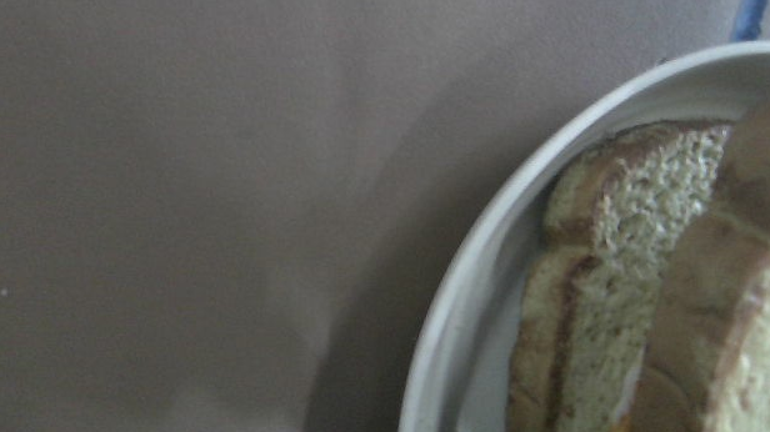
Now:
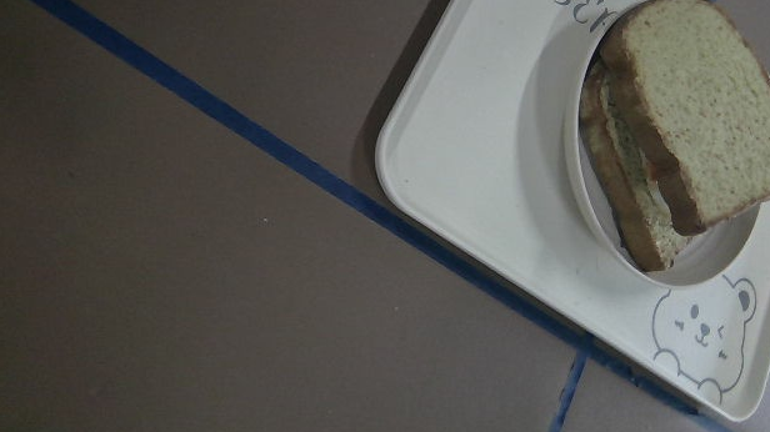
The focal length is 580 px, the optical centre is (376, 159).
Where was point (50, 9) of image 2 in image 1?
out of view
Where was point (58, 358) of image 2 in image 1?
out of view
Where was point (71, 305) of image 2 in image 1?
out of view
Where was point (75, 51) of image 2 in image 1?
out of view
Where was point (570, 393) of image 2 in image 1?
out of view
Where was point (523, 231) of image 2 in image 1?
out of view
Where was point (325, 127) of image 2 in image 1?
out of view
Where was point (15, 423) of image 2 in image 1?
out of view
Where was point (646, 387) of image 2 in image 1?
out of view
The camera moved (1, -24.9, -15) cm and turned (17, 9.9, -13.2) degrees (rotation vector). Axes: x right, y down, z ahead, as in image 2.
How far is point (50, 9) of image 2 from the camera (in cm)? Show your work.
In image 1: out of view, so can't triangulate
Estimated depth ≈ 26.4 cm
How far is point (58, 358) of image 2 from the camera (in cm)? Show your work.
In image 1: out of view, so can't triangulate
Estimated depth ≈ 25.8 cm
